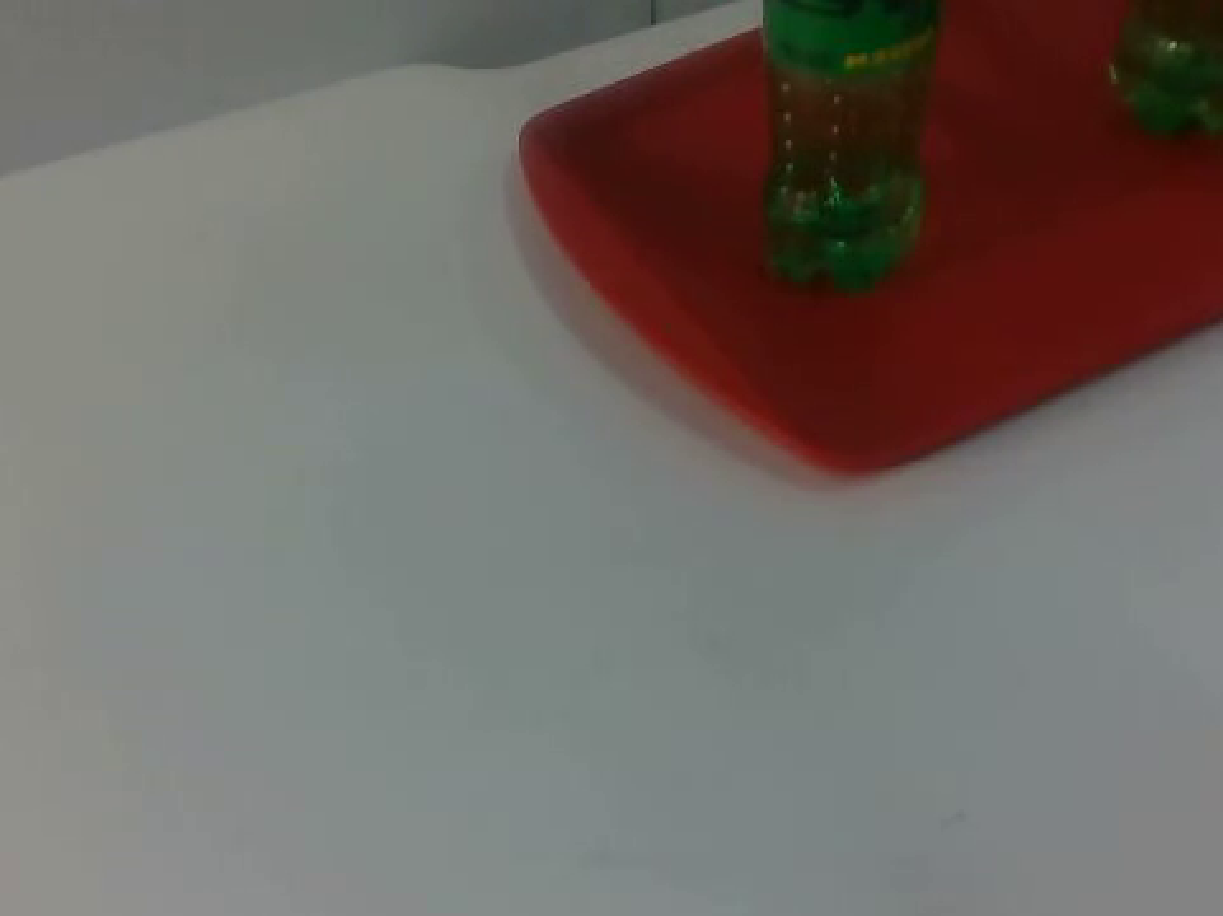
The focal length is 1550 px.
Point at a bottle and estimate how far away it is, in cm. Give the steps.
Position in the image: (850, 59)
Edge pixels: (774, 143), (919, 143)
Size in the image = 919 - 774 = 145 px
Physical size ~ 5.2 cm
Distance from the camera = focal length * physical size / size in the image = 1550 * 5.2 / 145 = 55.6 cm
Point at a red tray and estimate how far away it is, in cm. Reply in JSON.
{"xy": [1084, 240], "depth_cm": 61.5}
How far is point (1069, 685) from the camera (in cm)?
48.5
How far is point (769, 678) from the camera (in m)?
0.496
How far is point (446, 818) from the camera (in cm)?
47.3
